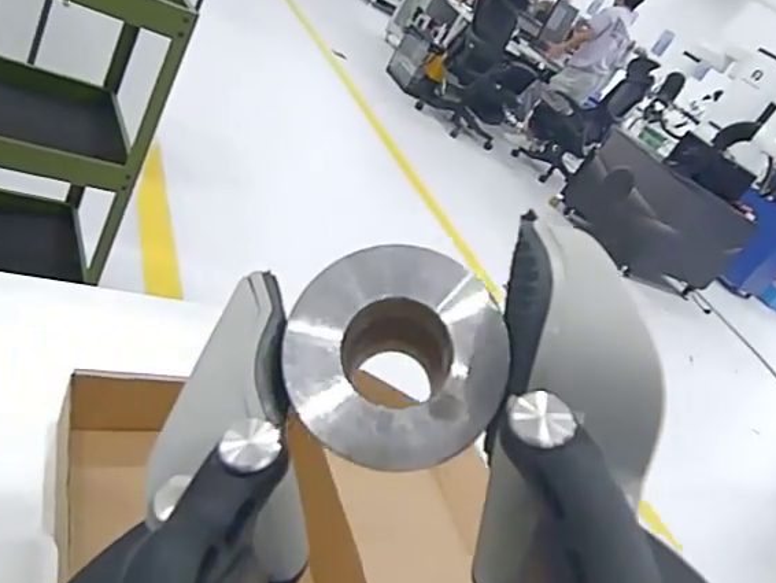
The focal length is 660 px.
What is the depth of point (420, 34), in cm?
427.1
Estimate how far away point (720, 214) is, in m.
3.38
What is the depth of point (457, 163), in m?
3.56
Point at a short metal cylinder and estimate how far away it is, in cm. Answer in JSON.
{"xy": [462, 335], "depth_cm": 11.3}
